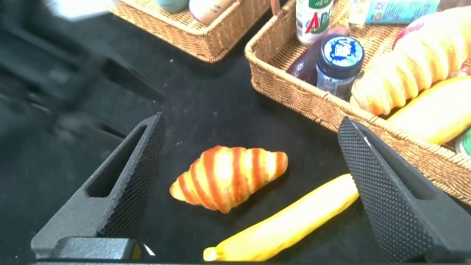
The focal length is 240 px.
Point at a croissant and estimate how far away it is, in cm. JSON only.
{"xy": [231, 171], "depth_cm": 28.4}
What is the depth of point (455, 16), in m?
0.243
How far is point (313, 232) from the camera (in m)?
0.274
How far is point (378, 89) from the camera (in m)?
0.262
